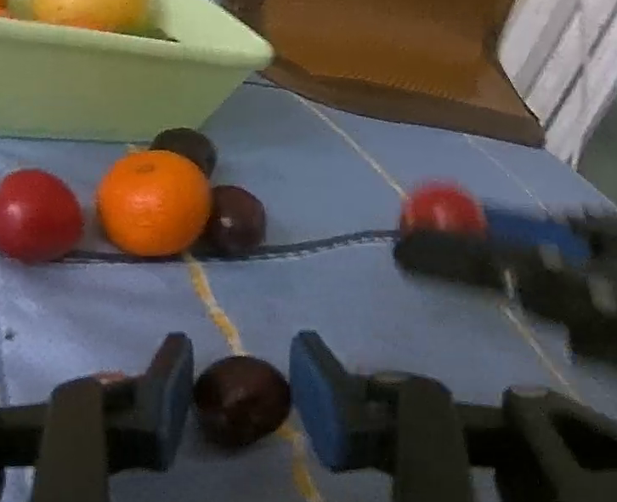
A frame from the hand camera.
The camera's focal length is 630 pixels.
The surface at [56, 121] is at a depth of 23.2 cm.
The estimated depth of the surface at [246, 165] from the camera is 29.7 cm.
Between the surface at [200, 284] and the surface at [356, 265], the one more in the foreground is the surface at [200, 284].
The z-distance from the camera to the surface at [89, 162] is 23.9 cm.
